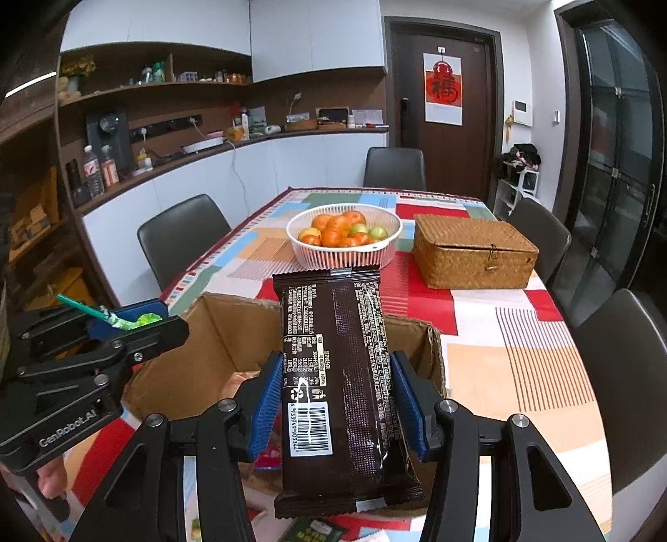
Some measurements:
1. Checking: how far is point column 360, row 500 from my camera right now? Measure in centimeters. No need to be exact.
7 centimetres
2. Depth of point column 474, row 138 from the viewer? Measure in centimeters. No need to be exact.
175 centimetres
3. Estimate the camera's range to point column 203, row 336. Measure in centimeters. No need to be exact.
24 centimetres
4. What's the depth to point column 214, row 251? Measure in centimeters. No need to be exact.
65 centimetres
